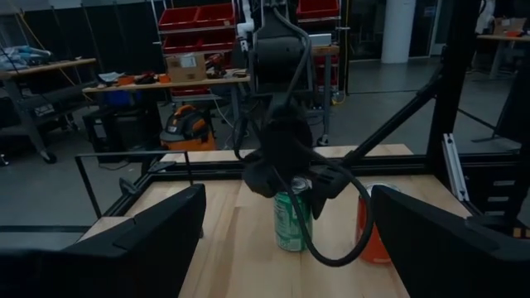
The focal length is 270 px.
Fingertips to the green can: how far? Measure in cm. 36.4 cm.
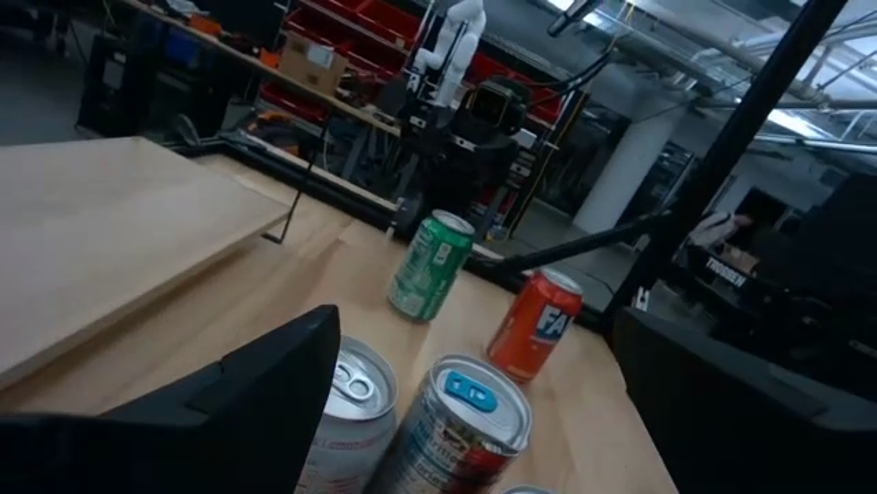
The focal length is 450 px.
Fingertips to the green can at [440, 247]: how far? Measure in cm. 37.1 cm.
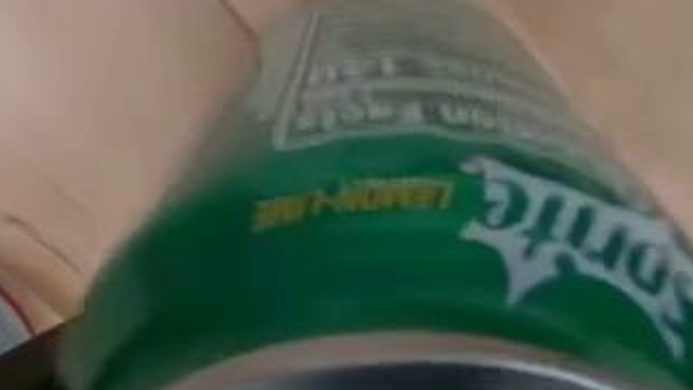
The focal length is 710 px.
Fingertips to the green Sprite can: how far? Measure in cm. 5.8 cm.
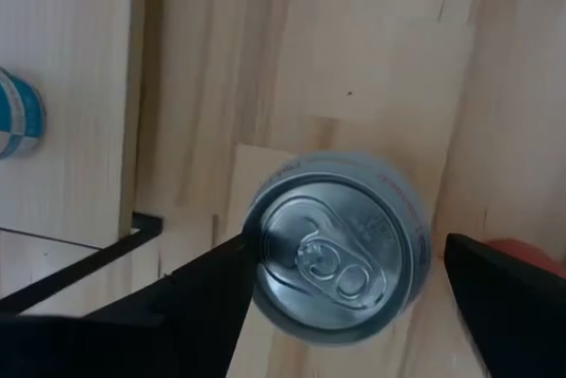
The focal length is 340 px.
Fingertips to the Spindrift can at [336, 223]: how far? Measure in cm. 1.3 cm.
